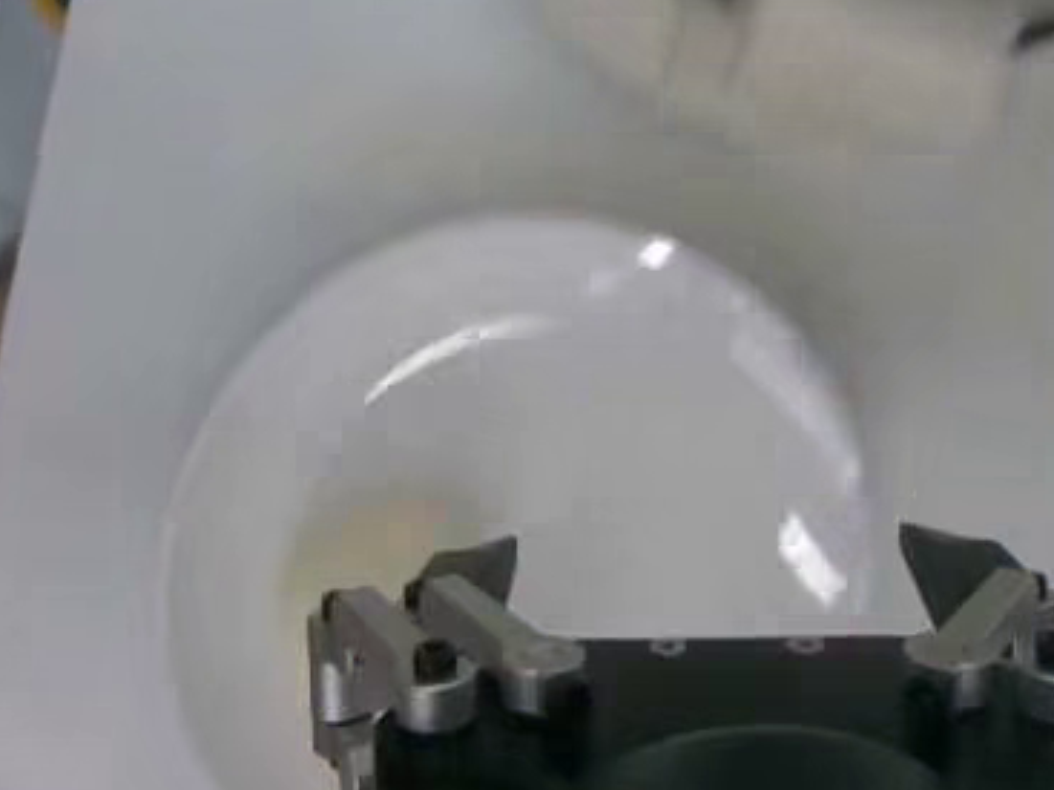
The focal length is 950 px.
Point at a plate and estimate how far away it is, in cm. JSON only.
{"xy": [532, 380], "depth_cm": 43.0}
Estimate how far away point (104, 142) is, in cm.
39.1
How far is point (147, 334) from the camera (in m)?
0.395
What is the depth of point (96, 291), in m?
0.390
